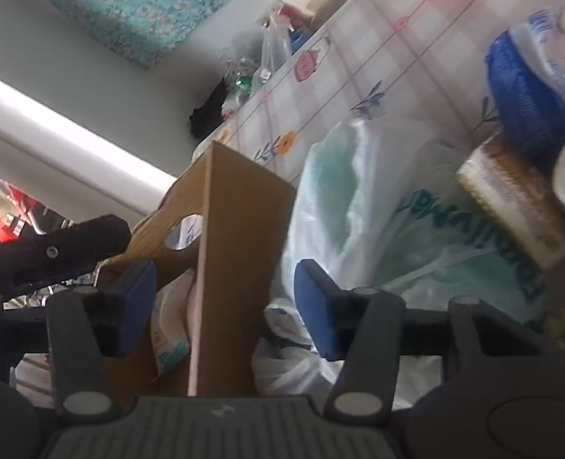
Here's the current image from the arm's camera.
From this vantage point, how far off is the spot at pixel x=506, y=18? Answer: 362 millimeters
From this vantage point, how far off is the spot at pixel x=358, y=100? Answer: 507 millimeters
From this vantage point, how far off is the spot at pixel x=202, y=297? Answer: 371 millimeters
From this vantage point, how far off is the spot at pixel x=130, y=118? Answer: 2128 millimeters
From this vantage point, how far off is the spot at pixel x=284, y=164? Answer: 579 millimeters
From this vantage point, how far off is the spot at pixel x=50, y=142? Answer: 1934 millimeters
